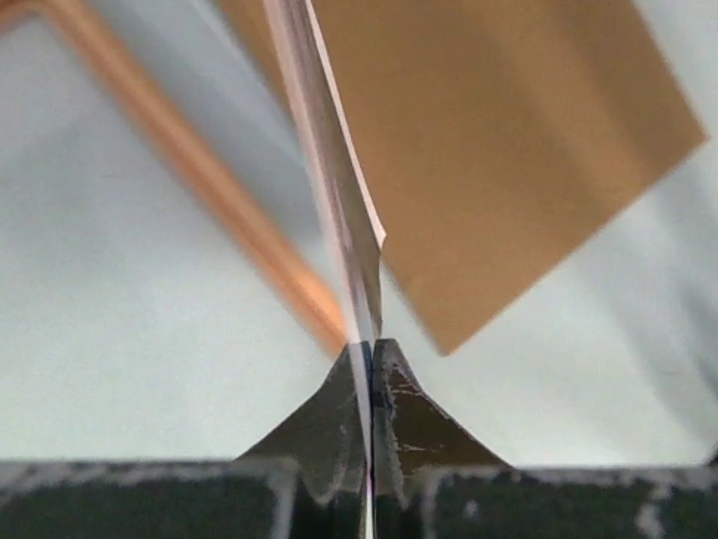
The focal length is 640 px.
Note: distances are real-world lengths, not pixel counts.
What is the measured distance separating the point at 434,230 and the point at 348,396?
0.333 m

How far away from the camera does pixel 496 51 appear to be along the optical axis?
0.461 meters

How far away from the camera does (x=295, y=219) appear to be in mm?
400

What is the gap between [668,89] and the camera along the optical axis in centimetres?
51.6

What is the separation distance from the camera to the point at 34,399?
34.2 centimetres

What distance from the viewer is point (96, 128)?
0.366m

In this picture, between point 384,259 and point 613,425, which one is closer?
point 384,259

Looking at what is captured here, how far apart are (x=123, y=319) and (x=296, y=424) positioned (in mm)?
294

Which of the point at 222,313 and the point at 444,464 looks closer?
the point at 444,464

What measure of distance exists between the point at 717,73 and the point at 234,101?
0.418 m

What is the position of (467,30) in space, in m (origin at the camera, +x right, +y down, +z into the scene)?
(0.078, -0.171, 0.455)

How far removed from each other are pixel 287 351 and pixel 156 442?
0.295 ft

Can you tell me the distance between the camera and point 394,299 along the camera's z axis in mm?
419

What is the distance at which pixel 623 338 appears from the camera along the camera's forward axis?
481mm

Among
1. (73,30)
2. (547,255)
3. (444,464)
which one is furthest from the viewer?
(547,255)

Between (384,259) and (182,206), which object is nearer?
(182,206)

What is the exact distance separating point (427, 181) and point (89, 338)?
23.2cm

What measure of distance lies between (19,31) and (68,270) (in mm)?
135

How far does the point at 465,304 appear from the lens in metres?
0.435

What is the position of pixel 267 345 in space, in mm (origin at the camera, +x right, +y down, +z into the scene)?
(-55, 46, 386)

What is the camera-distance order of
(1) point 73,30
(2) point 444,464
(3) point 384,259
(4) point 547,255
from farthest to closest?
(4) point 547,255, (3) point 384,259, (1) point 73,30, (2) point 444,464

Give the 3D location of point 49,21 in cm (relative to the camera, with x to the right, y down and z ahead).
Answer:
(-17.3, -13.8, 36.0)

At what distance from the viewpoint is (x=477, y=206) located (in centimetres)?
44.5
